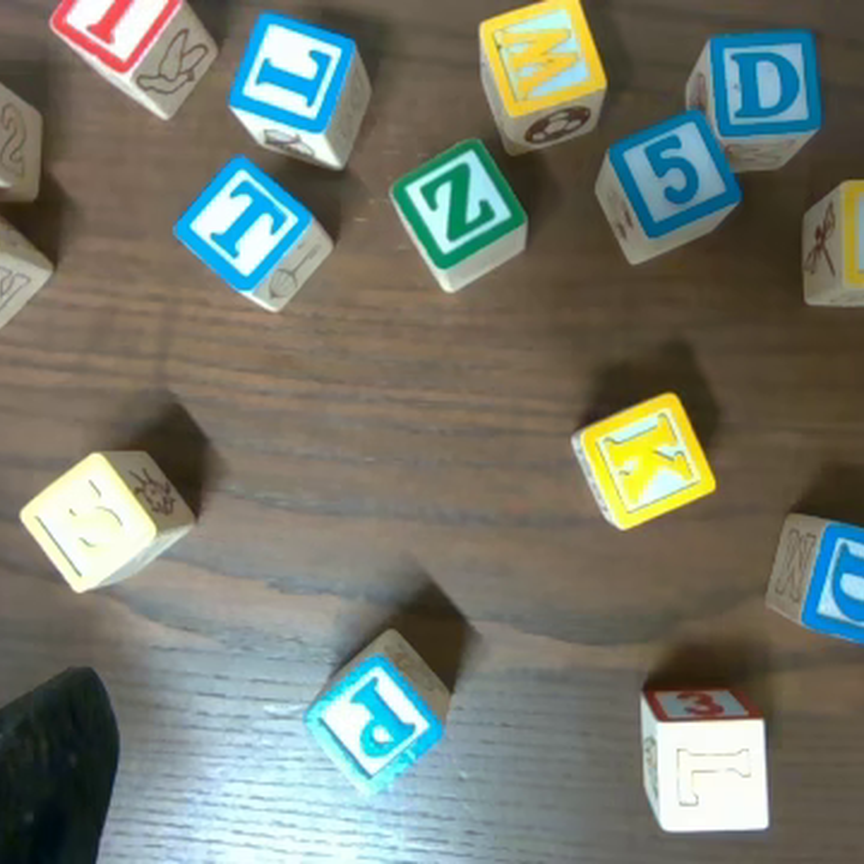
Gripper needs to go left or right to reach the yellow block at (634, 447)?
Right
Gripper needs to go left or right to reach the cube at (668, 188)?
Right
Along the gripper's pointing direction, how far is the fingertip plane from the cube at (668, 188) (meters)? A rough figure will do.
0.16 meters
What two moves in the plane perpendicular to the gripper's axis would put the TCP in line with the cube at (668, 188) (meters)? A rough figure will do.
Right: 0.05 meters; up: 0.04 meters
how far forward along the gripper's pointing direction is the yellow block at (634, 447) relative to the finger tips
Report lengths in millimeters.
124 millimeters
